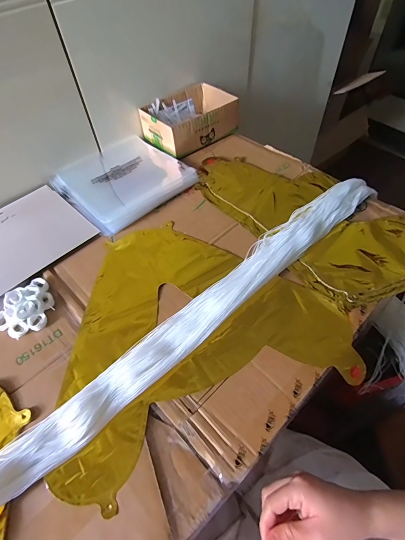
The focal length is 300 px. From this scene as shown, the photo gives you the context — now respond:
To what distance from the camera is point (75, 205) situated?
0.56 meters

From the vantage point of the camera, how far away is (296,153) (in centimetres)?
143.3

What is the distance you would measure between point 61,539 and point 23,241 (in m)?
0.42

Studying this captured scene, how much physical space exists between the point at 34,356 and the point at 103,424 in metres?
0.14

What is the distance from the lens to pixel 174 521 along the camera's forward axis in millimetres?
300

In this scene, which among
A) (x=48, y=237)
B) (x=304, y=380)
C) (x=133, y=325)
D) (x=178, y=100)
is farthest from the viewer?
(x=178, y=100)

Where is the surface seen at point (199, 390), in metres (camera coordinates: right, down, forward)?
(-0.004, 0.146, 0.368)

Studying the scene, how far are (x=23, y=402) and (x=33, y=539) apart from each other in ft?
0.44

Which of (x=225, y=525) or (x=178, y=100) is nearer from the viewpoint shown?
(x=225, y=525)

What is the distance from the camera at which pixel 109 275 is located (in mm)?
469

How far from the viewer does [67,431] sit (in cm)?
32.9

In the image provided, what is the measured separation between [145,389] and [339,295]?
297 millimetres

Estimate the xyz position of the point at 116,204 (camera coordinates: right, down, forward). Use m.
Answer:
(-0.156, -0.119, 0.553)

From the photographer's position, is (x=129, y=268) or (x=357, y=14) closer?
(x=129, y=268)

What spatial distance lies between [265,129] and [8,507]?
142.0 centimetres

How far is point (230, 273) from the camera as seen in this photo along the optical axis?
0.45 metres

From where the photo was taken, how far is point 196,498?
0.31 metres

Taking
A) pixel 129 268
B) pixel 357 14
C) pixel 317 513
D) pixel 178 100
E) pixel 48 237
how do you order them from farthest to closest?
pixel 357 14, pixel 178 100, pixel 48 237, pixel 129 268, pixel 317 513

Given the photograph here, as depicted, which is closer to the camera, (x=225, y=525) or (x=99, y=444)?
(x=99, y=444)

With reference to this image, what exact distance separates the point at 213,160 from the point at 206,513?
1.882 ft

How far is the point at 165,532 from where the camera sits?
29.3 centimetres

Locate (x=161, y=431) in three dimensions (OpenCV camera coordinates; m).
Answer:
(-0.046, 0.185, 0.346)

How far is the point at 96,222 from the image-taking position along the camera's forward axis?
0.53m
